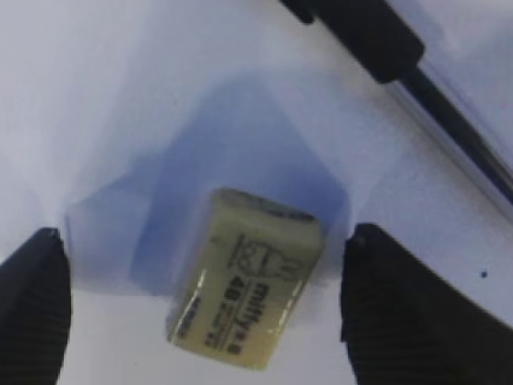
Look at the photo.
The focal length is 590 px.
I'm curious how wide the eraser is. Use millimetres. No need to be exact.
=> roughly 21 mm
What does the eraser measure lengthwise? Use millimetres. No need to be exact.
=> Approximately 34 mm.
